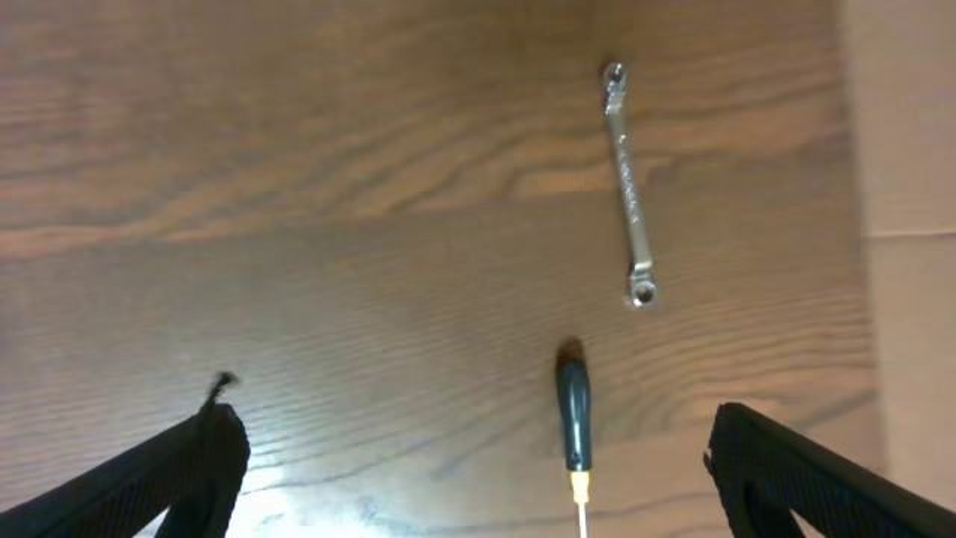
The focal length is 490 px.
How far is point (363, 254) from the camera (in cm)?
31.2
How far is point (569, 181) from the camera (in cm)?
33.3
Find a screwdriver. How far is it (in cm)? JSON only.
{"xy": [572, 368], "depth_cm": 32.1}
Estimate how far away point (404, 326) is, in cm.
31.7
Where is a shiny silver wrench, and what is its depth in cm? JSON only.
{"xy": [643, 290], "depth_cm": 34.0}
